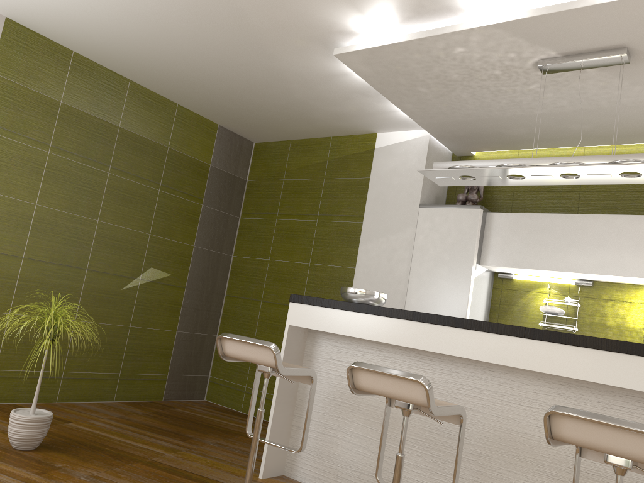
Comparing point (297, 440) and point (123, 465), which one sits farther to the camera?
point (297, 440)

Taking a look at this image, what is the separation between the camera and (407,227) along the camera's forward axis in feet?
15.4

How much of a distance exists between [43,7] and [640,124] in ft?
13.5

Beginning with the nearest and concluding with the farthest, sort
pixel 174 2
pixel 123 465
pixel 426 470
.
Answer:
pixel 426 470
pixel 123 465
pixel 174 2

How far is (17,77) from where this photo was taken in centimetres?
410

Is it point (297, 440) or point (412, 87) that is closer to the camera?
point (297, 440)

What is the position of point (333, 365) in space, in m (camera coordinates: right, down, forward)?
(0.07, 0.78, 3.49)

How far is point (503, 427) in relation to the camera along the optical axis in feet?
9.22

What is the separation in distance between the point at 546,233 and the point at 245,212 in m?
3.06

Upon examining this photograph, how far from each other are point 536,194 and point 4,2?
13.8ft

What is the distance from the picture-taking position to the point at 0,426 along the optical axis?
3.54m

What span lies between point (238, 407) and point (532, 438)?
3304mm

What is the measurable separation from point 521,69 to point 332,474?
267 cm

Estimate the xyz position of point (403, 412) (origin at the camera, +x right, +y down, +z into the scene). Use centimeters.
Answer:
(36, 76, 246)

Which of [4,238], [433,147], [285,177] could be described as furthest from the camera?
[285,177]

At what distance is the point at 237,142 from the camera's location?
19.2ft

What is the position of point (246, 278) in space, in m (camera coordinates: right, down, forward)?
(-0.77, 0.38, 5.70)

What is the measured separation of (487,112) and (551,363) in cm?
210

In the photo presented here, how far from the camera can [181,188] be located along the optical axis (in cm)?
531

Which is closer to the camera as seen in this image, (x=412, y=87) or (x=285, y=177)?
(x=412, y=87)

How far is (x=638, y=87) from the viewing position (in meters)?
3.31

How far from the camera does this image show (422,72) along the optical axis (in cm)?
358

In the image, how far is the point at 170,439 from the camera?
3.93 meters
